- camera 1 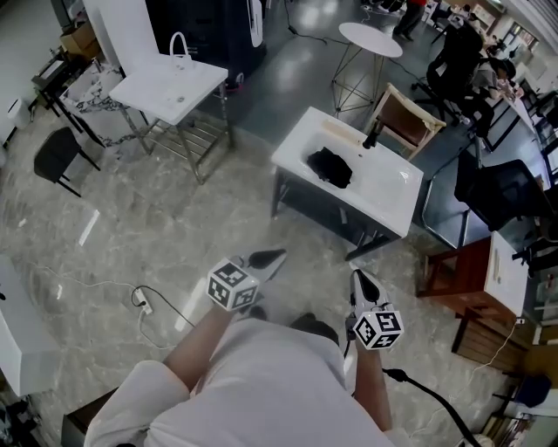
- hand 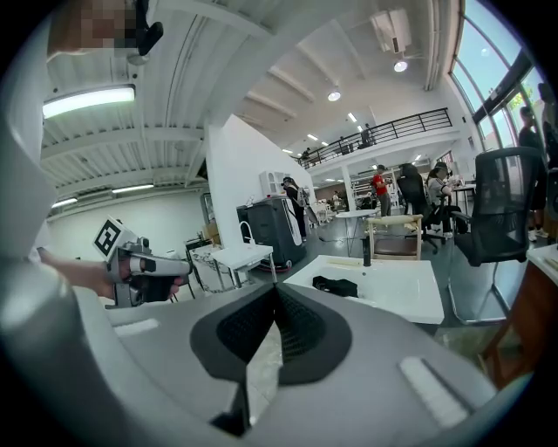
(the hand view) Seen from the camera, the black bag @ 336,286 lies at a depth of 0.52 metres.
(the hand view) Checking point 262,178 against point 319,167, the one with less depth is point 262,178.
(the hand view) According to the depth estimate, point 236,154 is 2.95 metres from the camera.
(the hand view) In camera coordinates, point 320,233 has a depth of 3.55 metres.
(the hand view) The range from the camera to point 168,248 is 3.79 metres.
